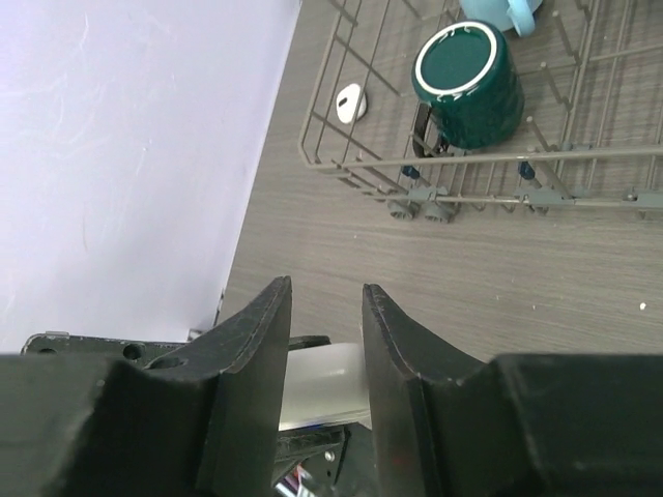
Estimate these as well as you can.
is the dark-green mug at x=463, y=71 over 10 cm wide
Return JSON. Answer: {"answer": false}
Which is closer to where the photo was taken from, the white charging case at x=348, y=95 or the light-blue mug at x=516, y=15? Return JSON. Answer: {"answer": "light-blue mug"}
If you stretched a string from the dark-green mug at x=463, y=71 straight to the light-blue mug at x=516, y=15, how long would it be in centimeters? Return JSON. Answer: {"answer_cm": 9.0}
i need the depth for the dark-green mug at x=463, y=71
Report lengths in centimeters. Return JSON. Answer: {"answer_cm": 33.6}
